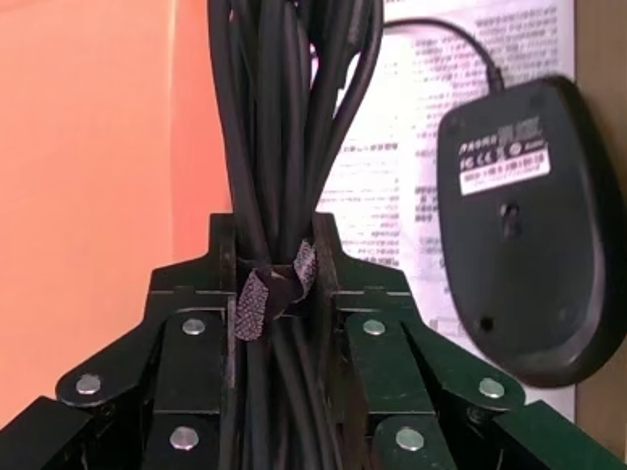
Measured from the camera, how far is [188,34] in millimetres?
333

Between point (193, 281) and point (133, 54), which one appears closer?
point (193, 281)

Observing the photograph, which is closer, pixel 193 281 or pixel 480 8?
pixel 193 281

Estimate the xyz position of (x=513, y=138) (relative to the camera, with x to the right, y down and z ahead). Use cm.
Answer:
(6.6, -3.2, 24.3)

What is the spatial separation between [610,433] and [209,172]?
19.9 cm

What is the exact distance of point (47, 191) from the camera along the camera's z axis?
0.38 m

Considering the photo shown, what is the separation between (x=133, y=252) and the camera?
1.146ft

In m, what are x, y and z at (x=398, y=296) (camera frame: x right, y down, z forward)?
(0.016, 0.012, 0.138)

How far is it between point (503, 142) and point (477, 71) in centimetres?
3.9

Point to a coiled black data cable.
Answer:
[285,71]

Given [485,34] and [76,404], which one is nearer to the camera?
[76,404]

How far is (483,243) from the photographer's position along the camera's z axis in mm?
247

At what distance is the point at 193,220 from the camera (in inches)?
13.30

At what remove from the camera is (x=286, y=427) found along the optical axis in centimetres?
15.2

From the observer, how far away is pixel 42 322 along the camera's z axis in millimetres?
384

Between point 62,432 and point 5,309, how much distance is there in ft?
1.11

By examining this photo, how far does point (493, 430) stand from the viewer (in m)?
0.11

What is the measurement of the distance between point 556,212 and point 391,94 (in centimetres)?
8.7
